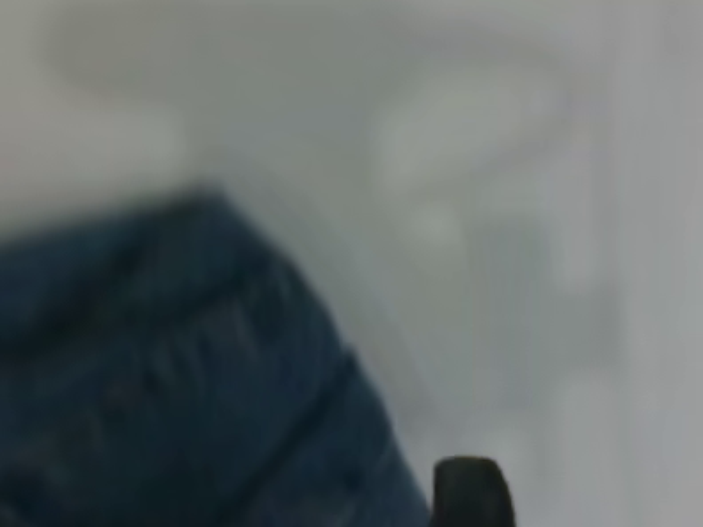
1. Give me the depth of pixel <139, 160>.
11 in
2. What distance is pixel <382, 306> from the camera at?
12 in
3. Please tell me the depth of pixel <448, 34> as seen from the camera.
11 in
4. How far off is pixel <357, 174> from whoever took this picture?
11 in
5. Compute the depth of pixel <606, 245> in camera coordinates.
12 in
6. So how far away from us is pixel <306, 297> in this picture?
11 in
7. I need the actual distance from pixel <306, 297> to pixel <382, 306>, not the on-screen one.
1 in
8. How far is pixel <448, 34> located from pixel <139, 160>?
3 in
